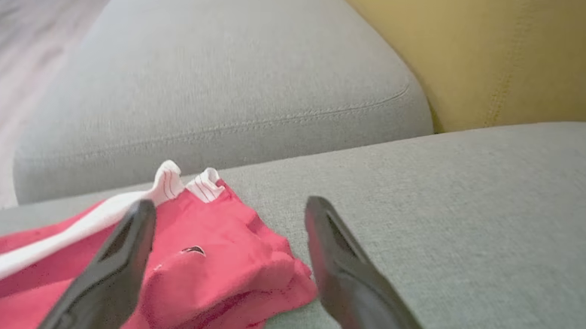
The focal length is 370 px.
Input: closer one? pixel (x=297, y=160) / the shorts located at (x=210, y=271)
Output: shorts located at (x=210, y=271)
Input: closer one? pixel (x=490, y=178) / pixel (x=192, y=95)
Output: pixel (x=490, y=178)
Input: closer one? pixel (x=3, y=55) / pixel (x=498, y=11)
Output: pixel (x=498, y=11)
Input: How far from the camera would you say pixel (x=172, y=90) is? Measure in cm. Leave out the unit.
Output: 47.0
